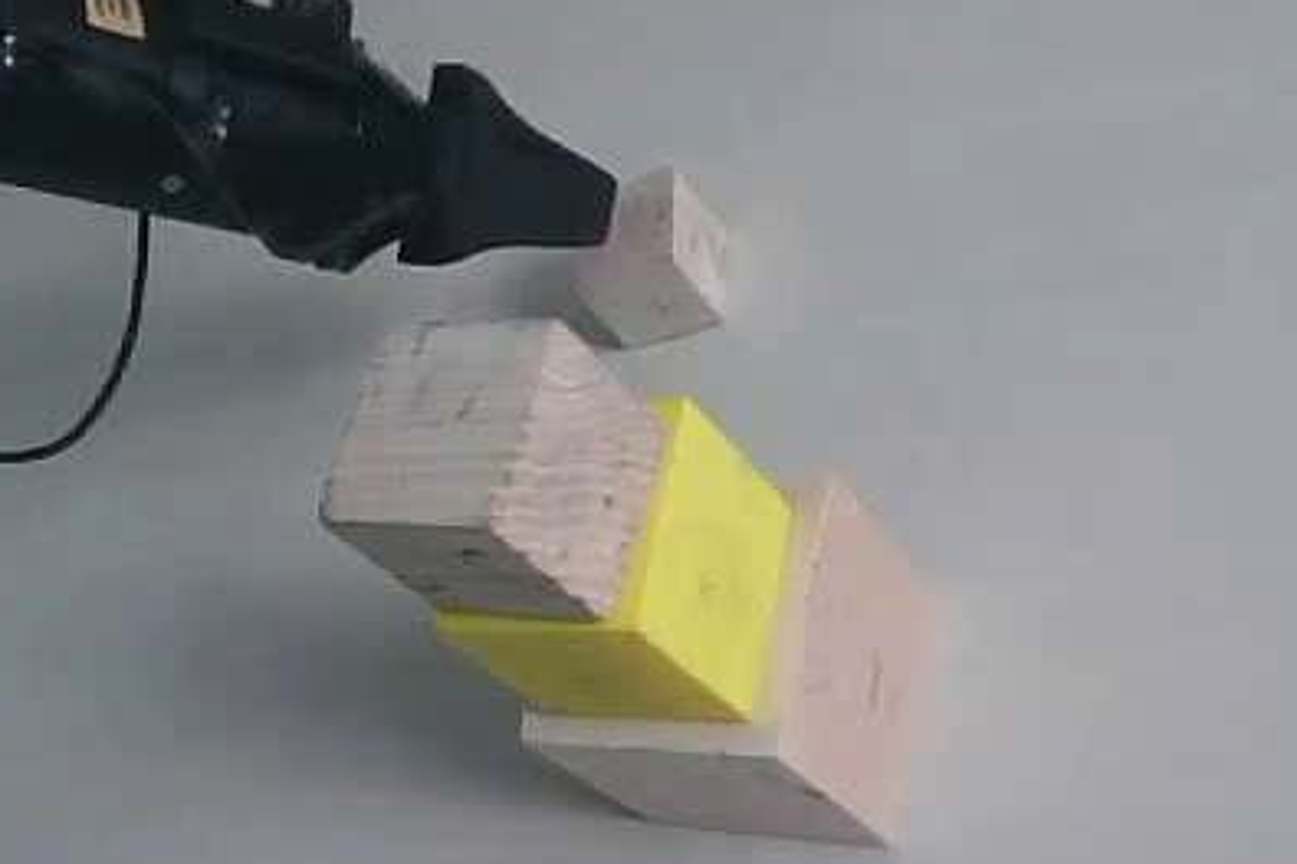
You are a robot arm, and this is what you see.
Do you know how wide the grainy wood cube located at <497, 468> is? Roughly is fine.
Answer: 0.07 metres, roughly.
